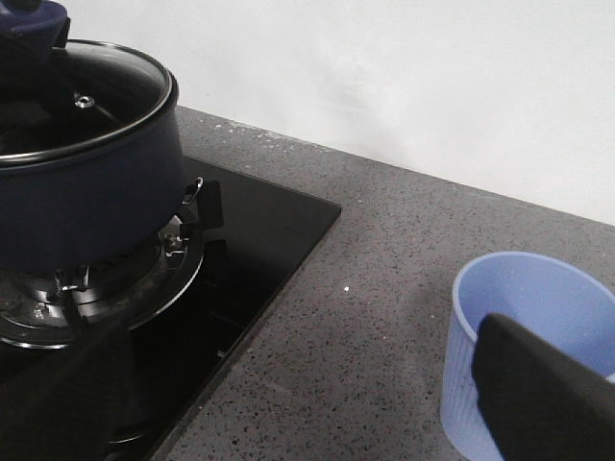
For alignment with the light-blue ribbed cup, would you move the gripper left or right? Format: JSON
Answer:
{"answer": "right"}
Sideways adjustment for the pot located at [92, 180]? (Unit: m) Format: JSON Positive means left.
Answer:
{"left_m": 0.119}
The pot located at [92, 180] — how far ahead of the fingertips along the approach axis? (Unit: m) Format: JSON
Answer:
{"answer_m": 0.156}
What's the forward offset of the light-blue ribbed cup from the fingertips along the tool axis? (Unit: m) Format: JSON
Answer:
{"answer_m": 0.127}
